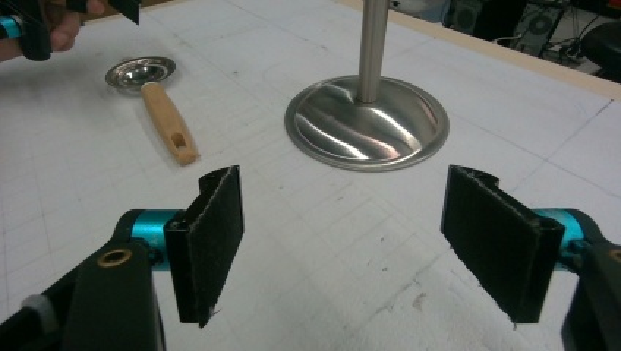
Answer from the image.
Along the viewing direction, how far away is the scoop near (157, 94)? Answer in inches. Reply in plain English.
11.9 inches.
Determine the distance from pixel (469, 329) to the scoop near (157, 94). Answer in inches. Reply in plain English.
approx 12.1 inches
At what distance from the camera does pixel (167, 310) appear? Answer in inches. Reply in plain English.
Pixel (167, 310) sits about 6.8 inches away.
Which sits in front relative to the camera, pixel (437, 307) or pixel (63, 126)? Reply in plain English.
Should be pixel (437, 307).
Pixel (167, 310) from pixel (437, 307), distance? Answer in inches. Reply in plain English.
~5.7 inches
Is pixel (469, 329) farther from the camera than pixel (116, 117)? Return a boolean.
false
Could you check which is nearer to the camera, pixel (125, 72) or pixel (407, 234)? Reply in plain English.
Pixel (407, 234) sits closer.
